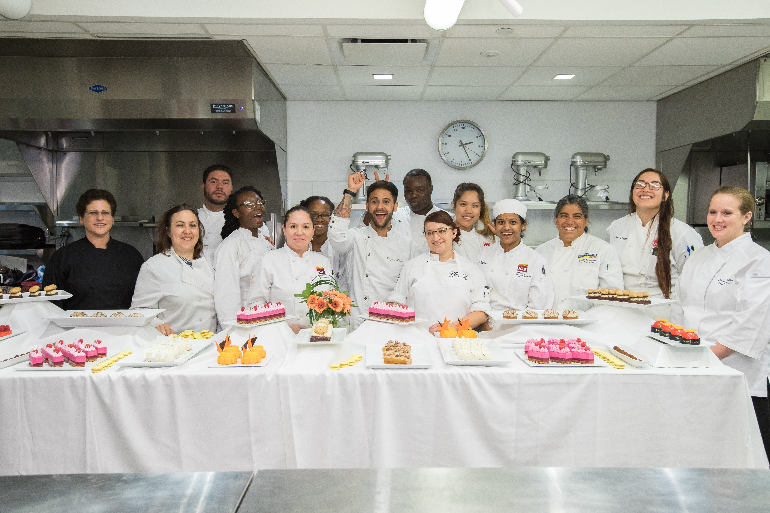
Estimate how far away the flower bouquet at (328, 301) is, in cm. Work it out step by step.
Opposite edges: (307, 282), (335, 327)
Real size ≈ 26.9 cm
Size in the image = √((335 - 307)² + (327 - 282)²) = 53 px
Focal length ≈ 450 px
Depth = focal length × real size / size in the image = 450 × 26.9 / 53 = 228.4 cm
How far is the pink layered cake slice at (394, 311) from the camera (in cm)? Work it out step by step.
Opposite edges: (368, 307), (415, 315)
Real size ≈ 24.8 cm
Size in the image = √((415 - 368)² + (315 - 307)²) = 48 px
Depth = focal length × real size / size in the image = 450 × 24.8 / 48 = 232.5 cm
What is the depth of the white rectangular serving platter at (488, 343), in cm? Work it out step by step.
Opposite edges: (440, 351), (505, 352)
Real size ≈ 28.6 cm
Size in the image = √((505 - 440)² + (352 - 351)²) = 65 px
Depth = focal length × real size / size in the image = 450 × 28.6 / 65 = 198.0 cm
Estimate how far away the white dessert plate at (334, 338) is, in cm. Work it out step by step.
Opposite edges: (295, 337), (345, 336)
Real size ≈ 25.1 cm
Size in the image = √((345 - 295)² + (337 - 336)²) = 50 px
Depth = focal length × real size / size in the image = 450 × 25.1 / 50 = 225.9 cm
